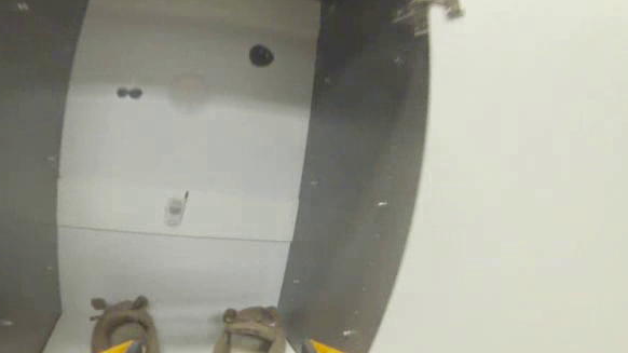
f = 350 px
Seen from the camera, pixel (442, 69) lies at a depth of 0.262 m.
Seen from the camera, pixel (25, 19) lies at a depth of 0.208 m.
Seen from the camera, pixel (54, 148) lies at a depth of 0.363 m.
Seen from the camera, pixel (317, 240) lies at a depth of 0.451 m.
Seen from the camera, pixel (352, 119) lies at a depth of 0.405 m.
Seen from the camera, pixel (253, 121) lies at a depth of 0.505 m.
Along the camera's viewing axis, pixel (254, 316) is 0.433 m out.
